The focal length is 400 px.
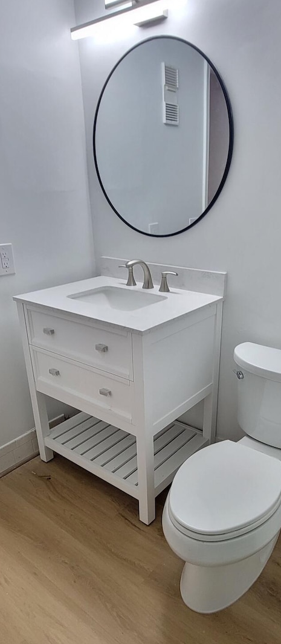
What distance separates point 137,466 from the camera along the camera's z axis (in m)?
1.61

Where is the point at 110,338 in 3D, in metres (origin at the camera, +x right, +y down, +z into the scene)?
(-0.10, 0.06, 1.40)

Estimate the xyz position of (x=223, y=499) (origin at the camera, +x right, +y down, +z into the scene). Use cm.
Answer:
(23, 49, 113)

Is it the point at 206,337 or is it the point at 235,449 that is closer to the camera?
the point at 235,449

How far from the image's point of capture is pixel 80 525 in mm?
1598

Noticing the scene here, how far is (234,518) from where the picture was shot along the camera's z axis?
1.07 meters

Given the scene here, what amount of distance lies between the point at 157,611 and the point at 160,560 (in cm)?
18

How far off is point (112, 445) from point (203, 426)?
429mm

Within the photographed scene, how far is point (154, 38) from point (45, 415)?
1686mm

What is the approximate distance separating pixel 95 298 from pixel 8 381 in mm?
551

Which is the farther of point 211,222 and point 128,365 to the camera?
point 211,222

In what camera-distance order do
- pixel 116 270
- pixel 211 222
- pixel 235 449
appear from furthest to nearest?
pixel 116 270, pixel 211 222, pixel 235 449

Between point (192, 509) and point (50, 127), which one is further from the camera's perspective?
point (50, 127)

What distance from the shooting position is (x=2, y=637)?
1225 millimetres

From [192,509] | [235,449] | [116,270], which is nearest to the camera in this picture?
[192,509]

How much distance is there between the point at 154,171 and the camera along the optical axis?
1.76 metres

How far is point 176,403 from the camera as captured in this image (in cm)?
155

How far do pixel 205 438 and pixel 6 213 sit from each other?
134 centimetres

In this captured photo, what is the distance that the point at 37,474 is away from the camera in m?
1.89

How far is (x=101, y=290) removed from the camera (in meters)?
1.88

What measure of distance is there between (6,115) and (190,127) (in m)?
0.75

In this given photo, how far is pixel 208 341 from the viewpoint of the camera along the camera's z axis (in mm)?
1679

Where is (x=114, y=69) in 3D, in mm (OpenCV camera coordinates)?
(-115, -1120, 1763)
